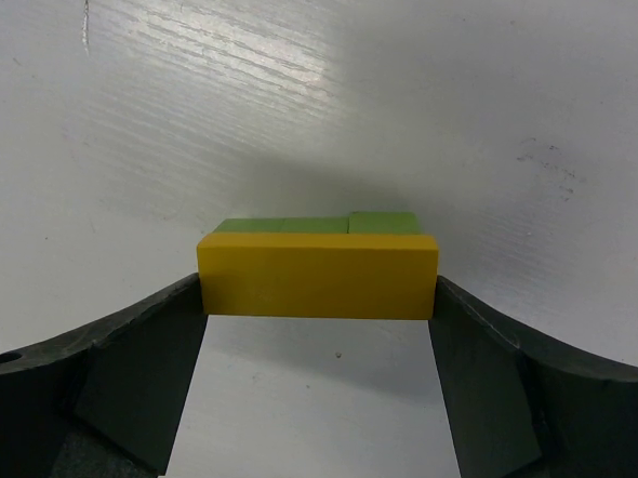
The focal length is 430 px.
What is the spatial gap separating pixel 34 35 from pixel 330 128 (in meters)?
0.11

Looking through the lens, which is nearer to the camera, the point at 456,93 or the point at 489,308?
the point at 489,308

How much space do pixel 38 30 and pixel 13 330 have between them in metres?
0.13

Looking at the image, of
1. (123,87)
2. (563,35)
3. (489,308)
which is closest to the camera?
(489,308)

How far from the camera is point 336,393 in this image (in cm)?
19.5

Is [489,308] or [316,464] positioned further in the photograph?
[316,464]

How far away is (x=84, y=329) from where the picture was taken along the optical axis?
3.87 inches

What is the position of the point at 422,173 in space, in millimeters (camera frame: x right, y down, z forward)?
(38, -24, 156)

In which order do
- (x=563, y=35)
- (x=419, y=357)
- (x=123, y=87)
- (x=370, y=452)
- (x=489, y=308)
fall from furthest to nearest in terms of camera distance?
(x=370, y=452) > (x=419, y=357) > (x=123, y=87) > (x=563, y=35) > (x=489, y=308)

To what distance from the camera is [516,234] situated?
160 millimetres

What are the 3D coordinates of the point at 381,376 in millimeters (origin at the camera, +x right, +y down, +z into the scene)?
(28, 62, 190)

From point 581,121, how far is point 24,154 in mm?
210

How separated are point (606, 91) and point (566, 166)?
0.090ft

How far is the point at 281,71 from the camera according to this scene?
149 millimetres

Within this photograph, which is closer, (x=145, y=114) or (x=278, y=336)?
(x=145, y=114)

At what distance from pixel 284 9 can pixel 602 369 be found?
136 mm

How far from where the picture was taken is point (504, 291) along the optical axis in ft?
0.56

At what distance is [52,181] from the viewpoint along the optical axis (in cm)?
17.2

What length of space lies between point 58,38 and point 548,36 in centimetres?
17.0

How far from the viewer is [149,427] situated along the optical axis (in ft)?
0.35

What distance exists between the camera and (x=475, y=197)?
0.515 feet

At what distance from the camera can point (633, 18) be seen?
0.13 metres

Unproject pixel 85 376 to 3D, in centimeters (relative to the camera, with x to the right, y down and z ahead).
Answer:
(-4.3, 2.5, 7.9)
